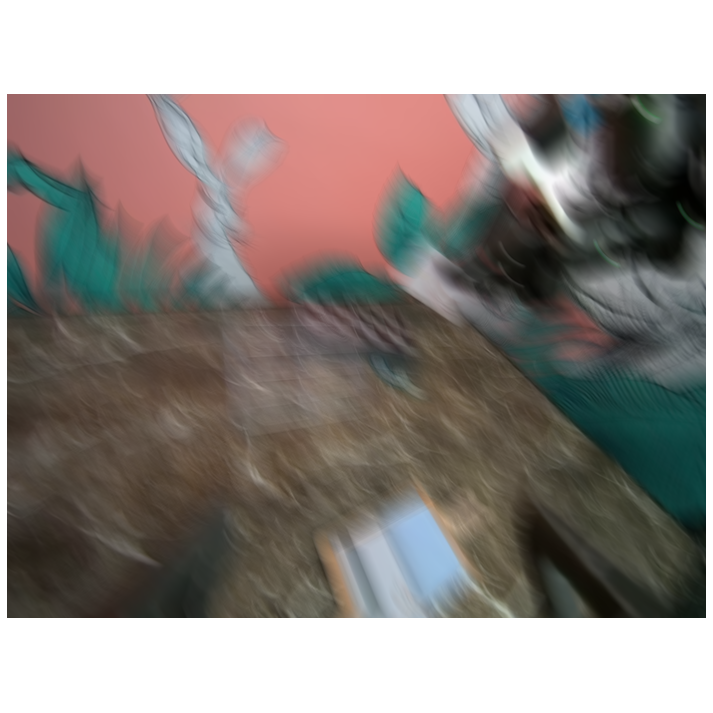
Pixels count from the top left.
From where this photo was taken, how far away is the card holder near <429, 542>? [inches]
14.1
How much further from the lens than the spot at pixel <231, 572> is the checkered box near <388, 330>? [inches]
11.7
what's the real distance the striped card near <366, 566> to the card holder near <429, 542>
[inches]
3.3
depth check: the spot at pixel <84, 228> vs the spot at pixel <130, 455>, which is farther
spot at pixel <84, 228>
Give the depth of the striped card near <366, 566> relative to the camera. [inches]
12.8
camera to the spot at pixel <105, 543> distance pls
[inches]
11.5
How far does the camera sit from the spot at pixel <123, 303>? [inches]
20.9
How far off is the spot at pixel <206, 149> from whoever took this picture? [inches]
17.7
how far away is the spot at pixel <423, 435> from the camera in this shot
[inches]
19.0
